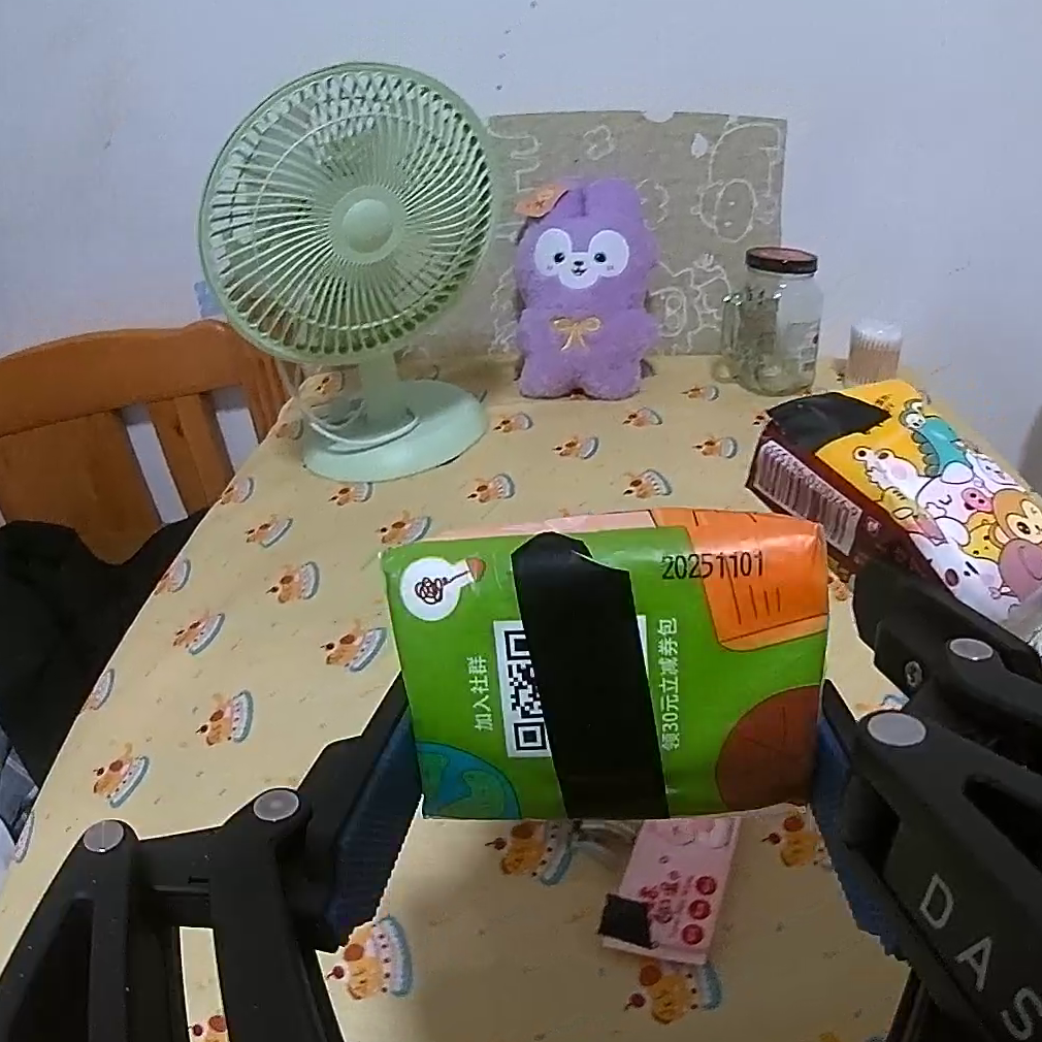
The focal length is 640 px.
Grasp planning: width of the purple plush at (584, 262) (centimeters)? Roughly 12.6 centimeters.
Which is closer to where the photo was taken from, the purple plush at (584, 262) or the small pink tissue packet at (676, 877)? Pretty sure it's the small pink tissue packet.
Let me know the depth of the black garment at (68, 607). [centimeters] Roughly 56.6 centimeters from the viewpoint.
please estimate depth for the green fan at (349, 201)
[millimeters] Looks like 342 millimeters.
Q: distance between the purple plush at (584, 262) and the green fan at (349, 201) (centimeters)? That's roughly 26.7 centimeters.
